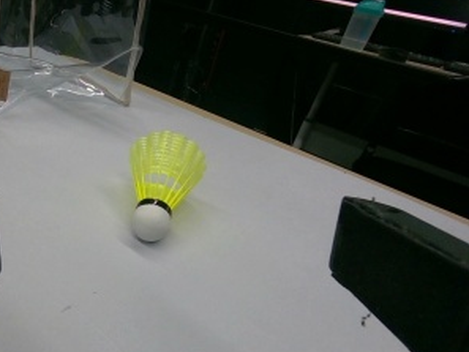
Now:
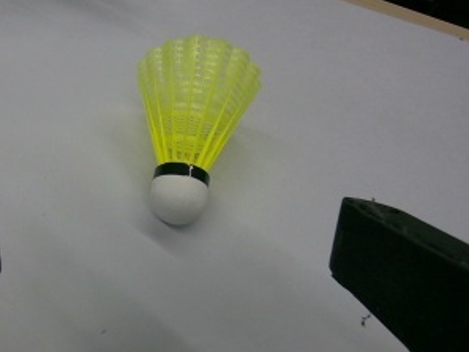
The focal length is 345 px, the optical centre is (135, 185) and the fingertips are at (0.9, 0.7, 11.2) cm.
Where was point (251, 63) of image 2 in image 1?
[200, 151]
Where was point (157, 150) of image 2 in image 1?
[138, 192]
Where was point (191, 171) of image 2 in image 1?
[161, 204]
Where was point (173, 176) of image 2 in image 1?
[148, 205]
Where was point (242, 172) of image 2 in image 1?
[195, 222]
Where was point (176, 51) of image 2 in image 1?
[154, 138]
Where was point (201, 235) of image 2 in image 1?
[167, 251]
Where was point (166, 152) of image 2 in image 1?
[144, 192]
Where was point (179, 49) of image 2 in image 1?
[156, 137]
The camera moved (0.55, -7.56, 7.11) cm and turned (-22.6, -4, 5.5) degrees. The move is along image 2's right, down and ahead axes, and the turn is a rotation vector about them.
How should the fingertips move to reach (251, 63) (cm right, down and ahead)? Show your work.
Same point in image 1: (200, 151)
Lens distortion: small
Corrected for the turn = (200, 151) rotated by (22.6, 4, -5.5) degrees = (225, -11)
Disparity in y = -11 - 63 = -74 px
Pixels from centre = -11 - 185 = -196 px
Depth = (focal length * move down - pixels from centre * move ahead) / disparity = (345 * (-7.56) - (-196) * 7.11) / (-74) = (-2608.2 - (-1393.56)) / (-74) = -1214.64 / (-74) = 16.4 cm
Right of the camera = (x - centre x) * depth / focal length = (251 - 135) * 16.4 / 345 = 5.5 cm
Down from the camera = (y - centre y) * depth / focal length = (63 - 185) * 16.4 / 345 = -5.8 cm
Offset = (right, down, depth) - fingertips = (5.5, -5.8, 16.4) - (0.9, 0.7, 11.2) = (4.6, -6.5, 5.2) cm
Between the fingers? no
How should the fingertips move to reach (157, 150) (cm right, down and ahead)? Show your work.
Same point in image 1: (138, 192)
Lens distortion: small
Corrected for the turn = (138, 192) rotated by (22.6, 4, -5.5) degrees = (157, 48)
Disparity in y = 48 - 150 = -102 px
Pixels from centre = 48 - 185 = -137 px
Depth = (focal length * move down - pixels from centre * move ahead) / disparity = (345 * (-7.56) - (-137) * 7.11) / (-102) = (-2608.2 - (-974.07)) / (-102) = -1634.13 / (-102) = 16.0 cm
Right of the camera = (x - centre x) * depth / focal length = (157 - 135) * 16.0 / 345 = 1.0 cm
Down from the camera = (y - centre y) * depth / focal length = (150 - 185) * 16.0 / 345 = -1.6 cm
Offset = (right, down, depth) - fingertips = (1.0, -1.6, 16.0) - (0.9, 0.7, 11.2) = (0.1, -2.3, 4.8) cm
Between the fingers? no
